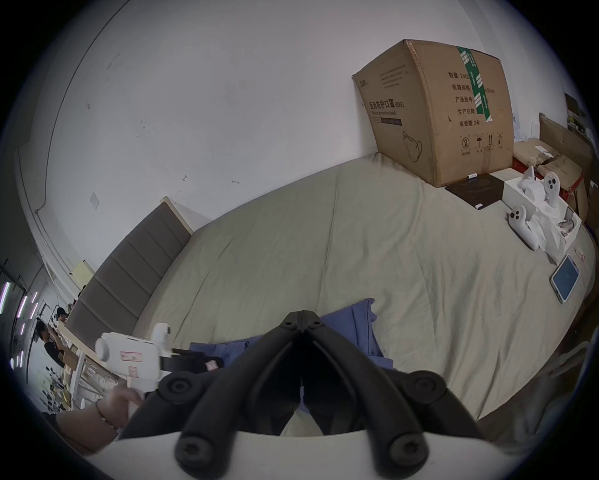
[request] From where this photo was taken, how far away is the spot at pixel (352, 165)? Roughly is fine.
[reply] About 0.90 meters.
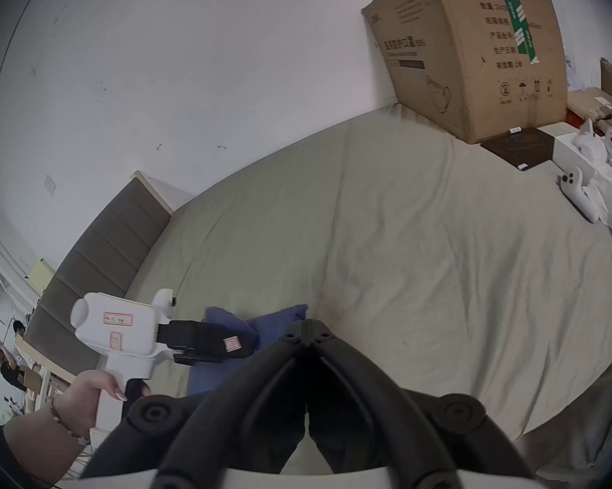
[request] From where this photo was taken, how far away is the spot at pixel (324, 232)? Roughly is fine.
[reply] About 0.47 meters.
